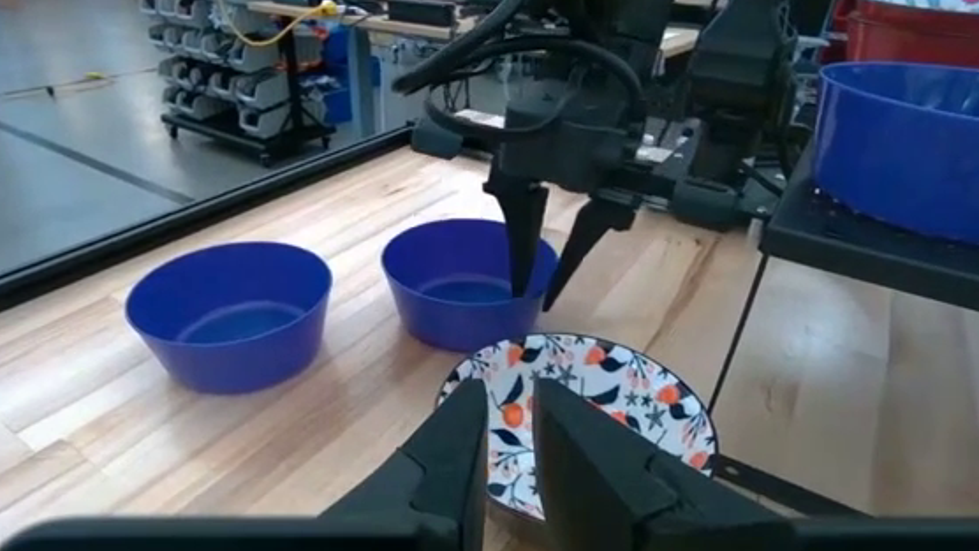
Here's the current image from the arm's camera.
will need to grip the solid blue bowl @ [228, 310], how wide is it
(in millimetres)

111 mm

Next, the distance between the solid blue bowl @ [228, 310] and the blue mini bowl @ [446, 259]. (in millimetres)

161 mm

